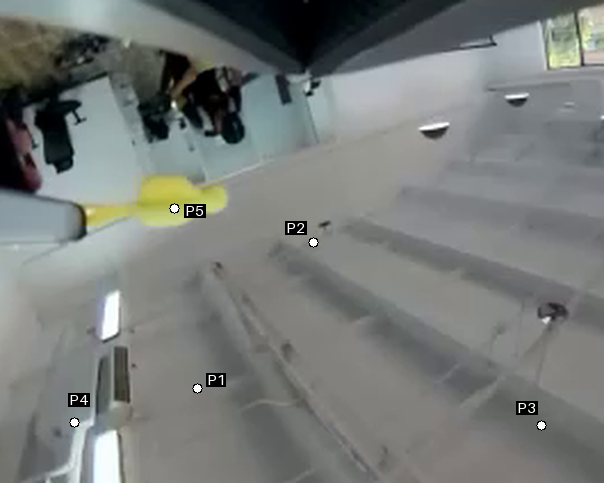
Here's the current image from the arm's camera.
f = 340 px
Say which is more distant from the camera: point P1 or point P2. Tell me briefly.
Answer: My answer is point P2.
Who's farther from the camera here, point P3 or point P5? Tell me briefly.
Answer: Point P3 lies farther out.
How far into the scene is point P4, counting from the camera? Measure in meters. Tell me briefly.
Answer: That's 2.16m.
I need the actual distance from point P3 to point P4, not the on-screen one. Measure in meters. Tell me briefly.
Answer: I get 3.45m.
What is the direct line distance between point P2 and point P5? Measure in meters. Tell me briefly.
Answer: I'd say 6.06m.
